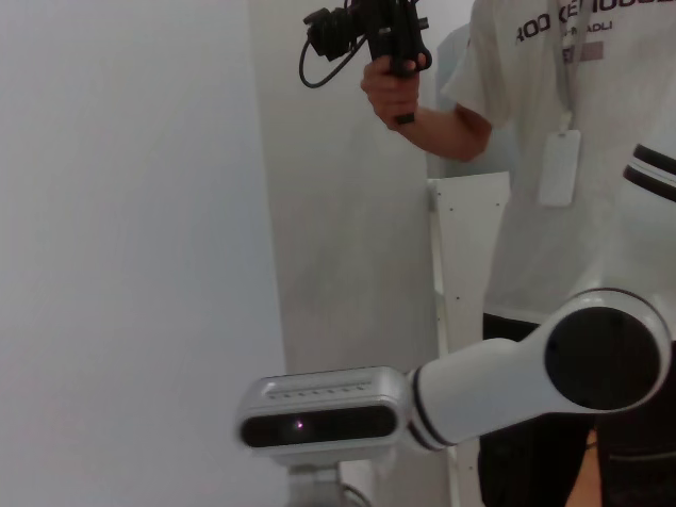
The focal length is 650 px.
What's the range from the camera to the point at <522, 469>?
42.3 inches

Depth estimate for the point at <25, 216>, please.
28.8 inches

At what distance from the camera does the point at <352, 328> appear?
66.4 inches

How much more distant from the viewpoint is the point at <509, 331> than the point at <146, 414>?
12.6 inches

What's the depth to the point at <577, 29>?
36.2 inches

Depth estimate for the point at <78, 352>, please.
29.4 inches

